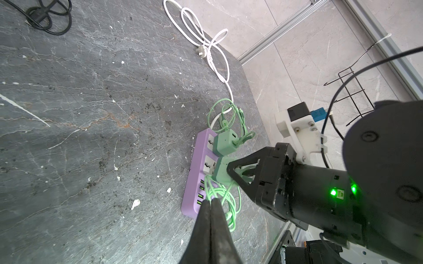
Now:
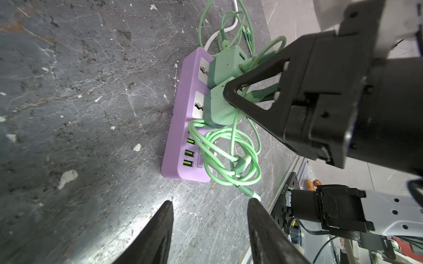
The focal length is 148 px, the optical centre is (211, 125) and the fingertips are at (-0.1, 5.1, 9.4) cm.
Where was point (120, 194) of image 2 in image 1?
[157, 220]
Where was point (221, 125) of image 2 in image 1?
[221, 183]
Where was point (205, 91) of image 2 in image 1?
[211, 155]
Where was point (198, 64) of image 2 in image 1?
[207, 138]
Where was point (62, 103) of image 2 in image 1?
[138, 161]
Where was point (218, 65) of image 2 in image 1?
[219, 140]
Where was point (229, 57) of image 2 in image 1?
[226, 136]
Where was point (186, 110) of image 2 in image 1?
[199, 168]
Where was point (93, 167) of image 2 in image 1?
[147, 199]
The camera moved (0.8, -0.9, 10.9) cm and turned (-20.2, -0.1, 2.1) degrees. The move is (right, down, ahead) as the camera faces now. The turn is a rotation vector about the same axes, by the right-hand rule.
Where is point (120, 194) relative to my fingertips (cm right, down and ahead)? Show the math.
Same point in image 1: (157, 220)
Lens distortion: small
Corrected for the turn = (157, 220) rotated by (20.2, 0.1, -2.1) degrees = (167, 159)
Disparity in x = 167 - 120 = 47 px
Pixels from centre = 167 - 211 = -44 px
Depth = (focal length * move right - pixels from centre * move ahead) / disparity = (148 * 0.8 - (-44) * 10.9) / 47 = (118.4 - (-479.6)) / 47 = 598 / 47 = 12.7 cm
Right of the camera ~ -7.9 cm
Down from the camera ~ 5.6 cm
From the fingertips = (right, down, depth) - fingertips = (-7.9, 5.6, 12.7) - (-0.1, 5.1, 9.4) = (-7.8, 0.5, 3.3) cm
Between the fingers? no
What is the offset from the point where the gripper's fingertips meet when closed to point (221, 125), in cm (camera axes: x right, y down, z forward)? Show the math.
Same point in image 1: (221, 183)
Lens distortion: small
Corrected for the turn = (221, 183) rotated by (20.2, 0.1, -2.1) degrees = (222, 128)
Disparity in y = 128 - 125 = 3 px, too small to triangulate
Depth ~ 16.6 cm
Right of the camera = (x - centre x) * depth / focal length = (221 - 211) * 16.6 / 148 = 1.1 cm
Down from the camera = (y - centre y) * depth / focal length = (125 - 125) * 16.6 / 148 = 0.0 cm
From the fingertips = (right, down, depth) - fingertips = (1.1, 0.0, 16.6) - (-0.1, 5.1, 9.4) = (1.2, -5.1, 7.2) cm
Between the fingers? no
